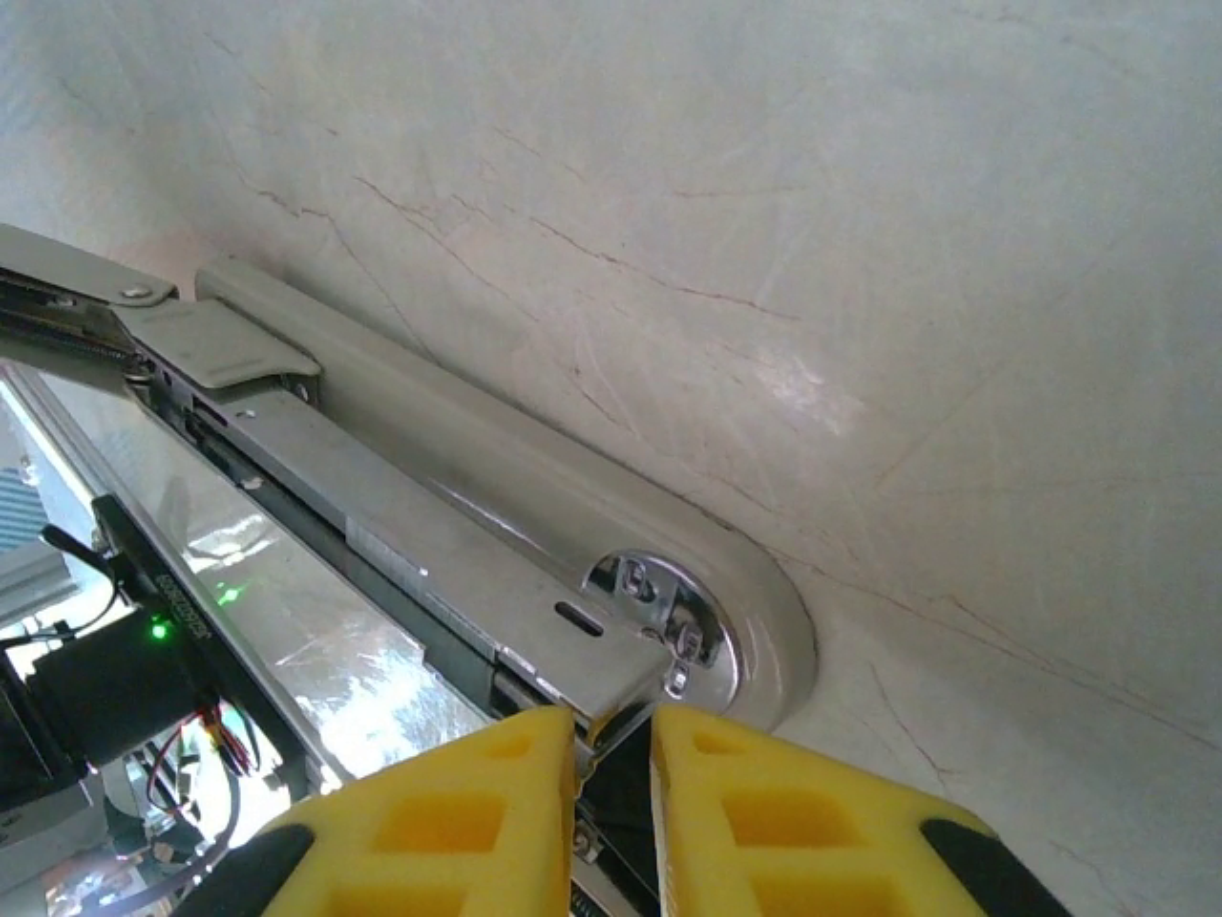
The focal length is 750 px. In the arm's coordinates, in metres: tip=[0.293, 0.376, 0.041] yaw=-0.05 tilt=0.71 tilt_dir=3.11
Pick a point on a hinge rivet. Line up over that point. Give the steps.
Hinge rivet: pixel (634, 577)
Going straight down, the gripper lands at: (621, 737)
Error right in the image ≈ -0.010 m
Error up in the image ≈ 0.009 m
Image right, in the arm's axes = (cos(yaw), sin(yaw)) = (cos(-0.05), sin(-0.05)) = (0.999, -0.050)
Image up, in the arm's axes = (-sin(yaw), cos(yaw)) = (0.050, 0.999)
Move = error right × image right + error up × image up = -0.010 × (0.999, -0.050) + 0.009 × (0.050, 0.999) = (-0.010, 0.009) m
New position = tip + move = (0.293, 0.376) + (-0.010, 0.009) = (0.283, 0.385) m
Length of the move = √((-0.010)² + 0.009²) = 0.013 m
Already lined up (within 0.02 m)? 0.013 < 0.02, so yes
